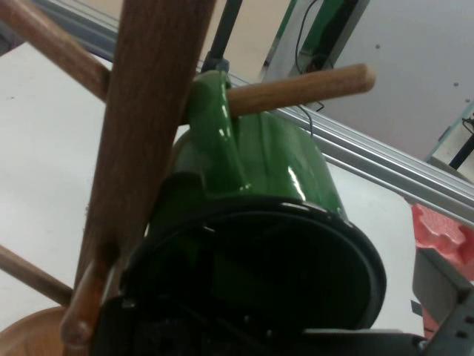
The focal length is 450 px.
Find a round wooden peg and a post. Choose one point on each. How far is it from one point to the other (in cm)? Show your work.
Round wooden peg: pixel (304, 87), depth ≈ 12.8 cm
Post: pixel (148, 112), depth ≈ 12.6 cm
Difference in the image plane ≈ 4.5 cm
Depth difference = 12.8 - 12.6 = 0.2 cm
Straight-line distance = sqrt(difference in the image plane^2 + depth difference^2) = sqrt(4.5^2 + 0.2^2) = 4.5 cm
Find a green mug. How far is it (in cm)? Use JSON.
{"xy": [285, 167], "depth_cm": 15.6}
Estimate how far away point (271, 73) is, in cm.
103.0
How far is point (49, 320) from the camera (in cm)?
34.4
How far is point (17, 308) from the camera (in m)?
0.36
